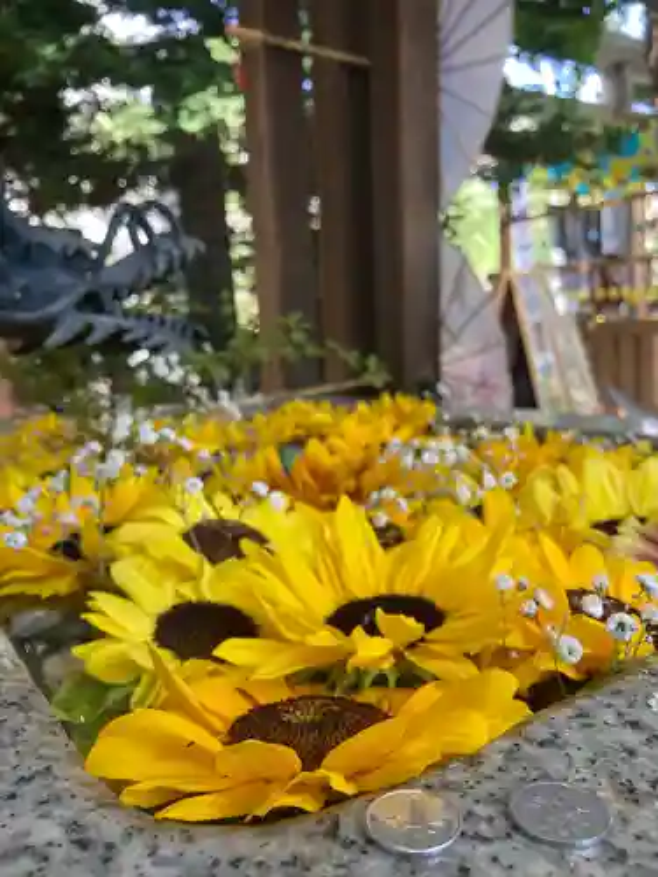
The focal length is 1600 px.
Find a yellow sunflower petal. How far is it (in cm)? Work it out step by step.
Position in the image: (155, 751)
Edges: (93, 746), (213, 758)
Span in the image = √((213 − 93)² + (758 − 746)²) = 121 px
Physical span ≈ 2.6 cm
Distance from the camera = focal length × physical span / span in the image = 1600 × 2.6 / 121 = 34.4 cm
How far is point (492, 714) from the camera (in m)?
0.351
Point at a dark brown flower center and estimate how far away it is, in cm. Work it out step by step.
Position in the image: (306, 725)
Edges: (227, 734), (386, 718)
Span in the image = √((386 − 227)² + (734 − 718)²) = 160 px
Physical span ≈ 3.6 cm
Distance from the camera = focal length × physical span / span in the image = 1600 × 3.6 / 160 = 36.0 cm
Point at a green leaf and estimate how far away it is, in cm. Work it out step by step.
Position in the image: (88, 700)
Edges: (51, 702), (128, 697)
Span in the image = √((128 − 51)² + (702 − 697)²) = 77 px
Physical span ≈ 2.0 cm
Distance from the camera = focal length × physical span / span in the image = 1600 × 2.0 / 77 = 41.6 cm
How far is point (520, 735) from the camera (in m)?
0.340
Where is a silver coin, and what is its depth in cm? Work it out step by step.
Position in the image: (560, 814)
Edges: (509, 804), (611, 823)
Span in the image = √((611 − 509)² + (823 − 804)²) = 104 px
Physical span ≈ 2.0 cm
Distance from the camera = focal length × physical span / span in the image = 1600 × 2.0 / 104 = 30.8 cm
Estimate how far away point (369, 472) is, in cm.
60.5
